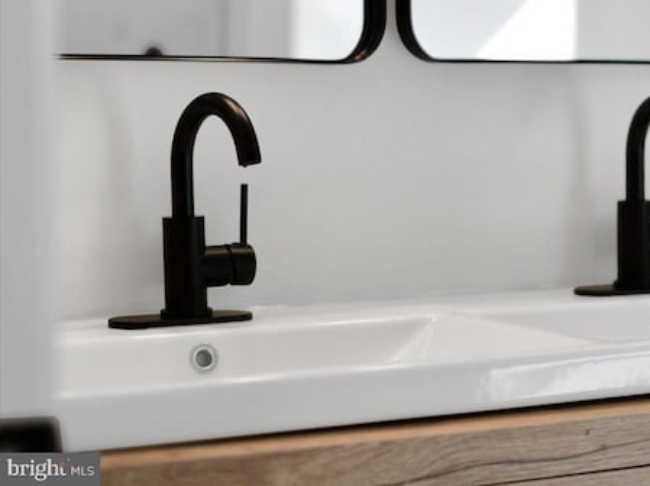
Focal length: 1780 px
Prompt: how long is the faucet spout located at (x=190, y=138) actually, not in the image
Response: Roughly 14 cm.

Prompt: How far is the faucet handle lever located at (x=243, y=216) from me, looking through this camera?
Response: Roughly 197 cm.

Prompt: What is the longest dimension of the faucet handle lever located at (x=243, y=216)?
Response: Roughly 6 cm.

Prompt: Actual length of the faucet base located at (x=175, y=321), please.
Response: Roughly 15 cm.

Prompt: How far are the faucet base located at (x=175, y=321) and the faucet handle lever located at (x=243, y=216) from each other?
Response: Roughly 14 cm.

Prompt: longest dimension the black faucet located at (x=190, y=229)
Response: Roughly 25 cm.

